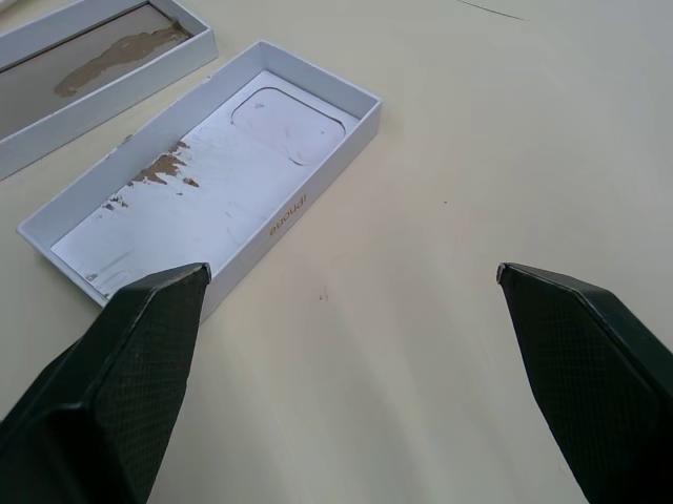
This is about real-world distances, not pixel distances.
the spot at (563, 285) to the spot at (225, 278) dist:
147 millimetres
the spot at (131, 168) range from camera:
227 millimetres
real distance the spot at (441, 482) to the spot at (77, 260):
197 millimetres
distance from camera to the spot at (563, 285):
76 millimetres
